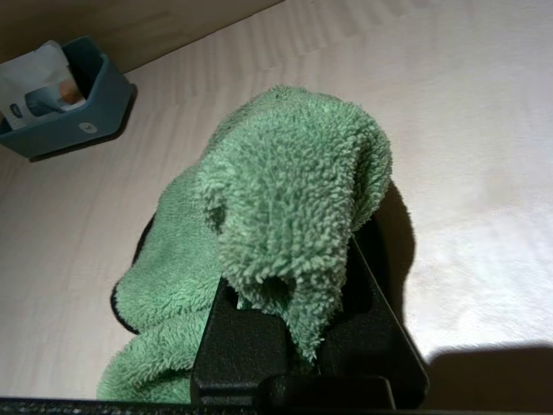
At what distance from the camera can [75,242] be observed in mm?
254

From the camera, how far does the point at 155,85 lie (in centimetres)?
31.1

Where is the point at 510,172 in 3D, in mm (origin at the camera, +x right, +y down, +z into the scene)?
(97, -14, 161)

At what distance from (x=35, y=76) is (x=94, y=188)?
3.68 inches

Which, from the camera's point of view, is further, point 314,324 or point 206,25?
point 206,25

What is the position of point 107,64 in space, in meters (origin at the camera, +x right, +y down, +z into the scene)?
(-0.137, -0.116, 0.296)

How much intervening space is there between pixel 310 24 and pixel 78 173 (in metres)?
0.212

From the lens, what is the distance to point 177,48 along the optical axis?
325 millimetres

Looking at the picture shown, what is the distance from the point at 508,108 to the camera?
0.577 feet

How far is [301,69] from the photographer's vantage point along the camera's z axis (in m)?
0.246

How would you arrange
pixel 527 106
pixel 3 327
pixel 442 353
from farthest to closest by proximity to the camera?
1. pixel 3 327
2. pixel 527 106
3. pixel 442 353

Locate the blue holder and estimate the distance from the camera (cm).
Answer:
(74, 120), 27.6 cm

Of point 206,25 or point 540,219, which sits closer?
point 540,219

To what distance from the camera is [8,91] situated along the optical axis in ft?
0.911

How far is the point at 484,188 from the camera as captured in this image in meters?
0.162

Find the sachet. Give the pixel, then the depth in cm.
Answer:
(34, 87), 27.2 cm

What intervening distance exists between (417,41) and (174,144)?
166 millimetres

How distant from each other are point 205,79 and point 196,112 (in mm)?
32

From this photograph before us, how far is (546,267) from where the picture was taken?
0.458 feet
